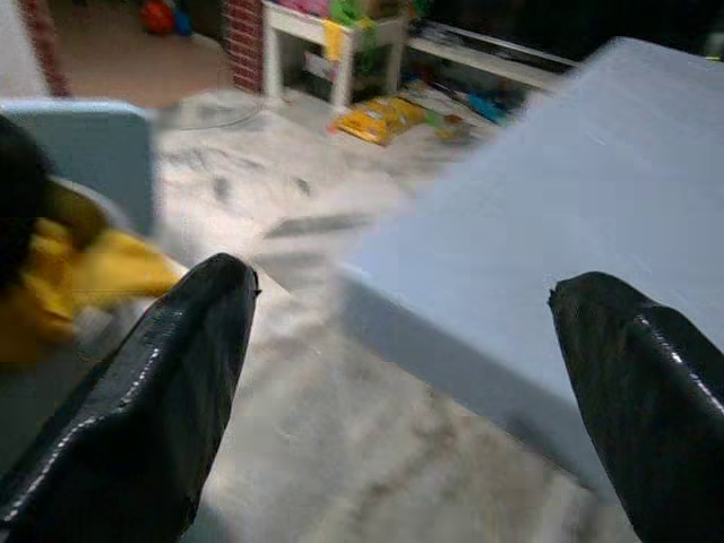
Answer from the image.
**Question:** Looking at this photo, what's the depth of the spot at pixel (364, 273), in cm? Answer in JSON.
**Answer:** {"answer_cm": 20.9}

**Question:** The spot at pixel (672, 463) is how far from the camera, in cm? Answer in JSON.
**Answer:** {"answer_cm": 6.5}

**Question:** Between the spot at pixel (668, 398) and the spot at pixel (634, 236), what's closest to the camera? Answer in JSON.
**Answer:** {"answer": "spot at pixel (668, 398)"}

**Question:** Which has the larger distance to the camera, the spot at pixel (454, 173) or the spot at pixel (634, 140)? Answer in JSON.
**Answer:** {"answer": "spot at pixel (634, 140)"}

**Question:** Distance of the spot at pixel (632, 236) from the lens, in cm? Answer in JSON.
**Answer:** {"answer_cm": 25.5}

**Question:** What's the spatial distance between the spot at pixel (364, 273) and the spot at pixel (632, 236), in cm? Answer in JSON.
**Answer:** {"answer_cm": 15.8}

